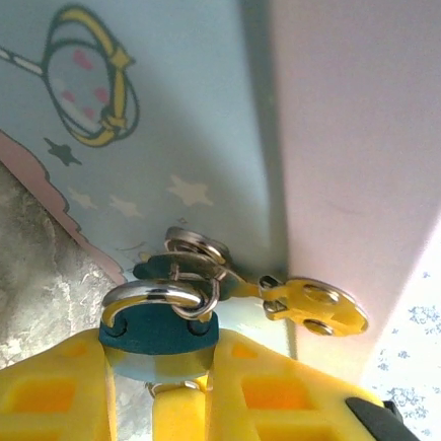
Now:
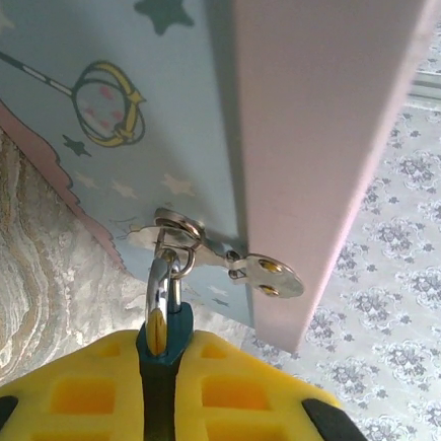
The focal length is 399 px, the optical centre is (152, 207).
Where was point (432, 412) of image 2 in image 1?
out of view
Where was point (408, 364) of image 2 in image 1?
out of view
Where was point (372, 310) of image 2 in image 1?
[428, 322]
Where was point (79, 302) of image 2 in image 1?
hidden
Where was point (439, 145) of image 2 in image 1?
out of view
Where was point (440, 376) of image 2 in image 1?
out of view
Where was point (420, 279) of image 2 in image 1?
out of view
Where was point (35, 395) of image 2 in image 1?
on the gripper
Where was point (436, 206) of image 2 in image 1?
out of view
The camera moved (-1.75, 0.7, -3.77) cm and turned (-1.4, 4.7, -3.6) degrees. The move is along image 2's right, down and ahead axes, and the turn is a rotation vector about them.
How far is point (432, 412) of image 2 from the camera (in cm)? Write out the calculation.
Same point in image 1: out of view, so can't triangulate
Depth ≈ 55.8 cm
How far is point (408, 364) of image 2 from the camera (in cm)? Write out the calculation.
Same point in image 1: out of view, so can't triangulate
Depth ≈ 58.1 cm
